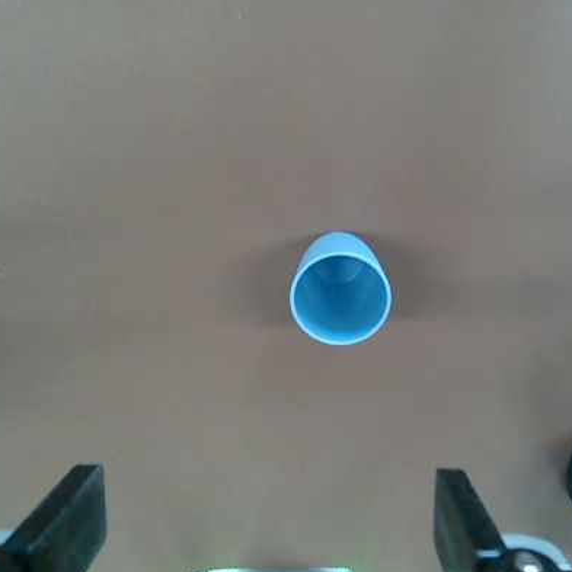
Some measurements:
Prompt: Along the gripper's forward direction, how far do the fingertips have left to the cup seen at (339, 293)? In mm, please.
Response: Approx. 363 mm.

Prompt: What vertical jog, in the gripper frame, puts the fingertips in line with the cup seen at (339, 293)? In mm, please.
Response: 3 mm up.

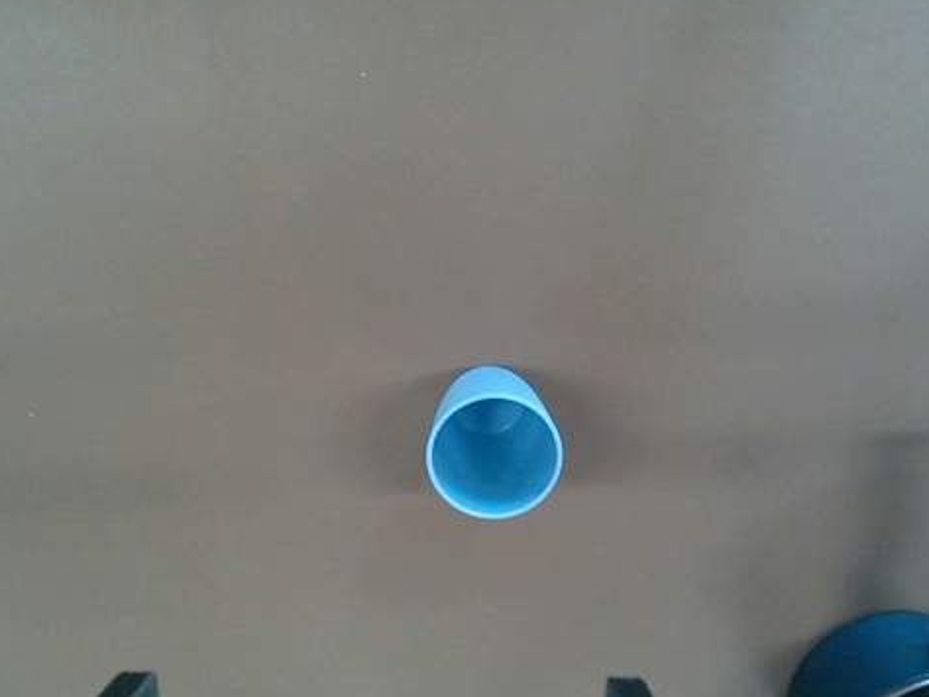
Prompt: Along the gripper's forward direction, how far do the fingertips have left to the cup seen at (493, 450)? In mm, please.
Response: Approx. 361 mm.

